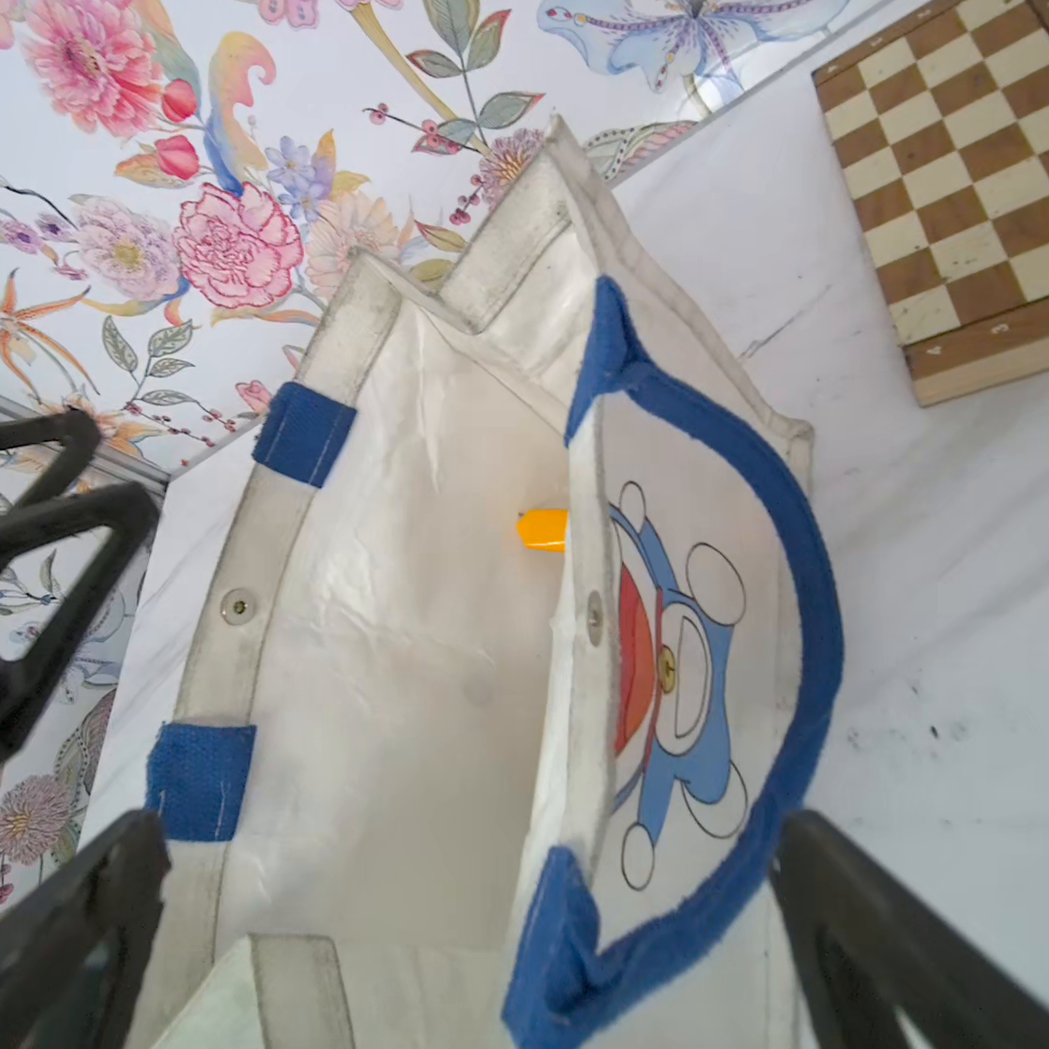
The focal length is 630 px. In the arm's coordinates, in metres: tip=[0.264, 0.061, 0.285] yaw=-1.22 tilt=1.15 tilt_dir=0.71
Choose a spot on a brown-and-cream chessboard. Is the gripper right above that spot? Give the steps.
Brown-and-cream chessboard: at (1028, 175)
Spot straight below the gripper: (862, 899)
Offset right in the image: about 0.167 m
Offset up in the image: about 0.285 m
Image right, in the arm's axes = (cos(yaw), sin(yaw)) = (cos(-1.22), sin(-1.22)) = (0.344, -0.939)
Image up, in the arm's axes = (-sin(yaw), cos(yaw)) = (0.939, 0.344)
Move = offset right * image right + offset up * image up = 0.167 * (0.344, -0.939) + 0.285 * (0.939, 0.344) = (0.325, -0.059) m
New position = tip + move = (0.264, 0.061) + (0.325, -0.059) = (0.589, 0.002) m
Distance to move = sqrt(0.325^2 + (-0.059)^2) = 0.330 m
Lined up (within 0.02 m)? 0.330 >= 0.02, so no
